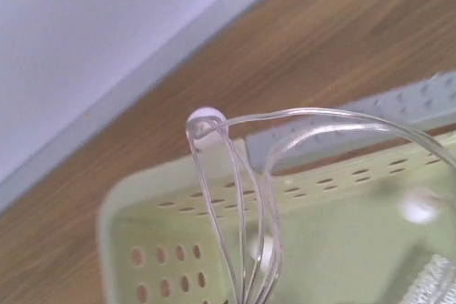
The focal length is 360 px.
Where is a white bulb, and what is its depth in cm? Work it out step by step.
Position in the image: (420, 207)
Endpoints: (419, 187), (419, 223)
Size in the image = 223 - 187 = 36 px
Actual size ≈ 1.7 cm
Distance = focal length × actual size / size in the image = 360 × 1.7 / 36 = 17.0 cm
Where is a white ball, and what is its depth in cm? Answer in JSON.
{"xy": [209, 110], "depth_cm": 21.9}
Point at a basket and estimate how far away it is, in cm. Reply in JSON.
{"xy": [353, 255], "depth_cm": 17.9}
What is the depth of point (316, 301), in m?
0.184
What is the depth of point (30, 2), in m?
0.190
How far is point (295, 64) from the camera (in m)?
0.202
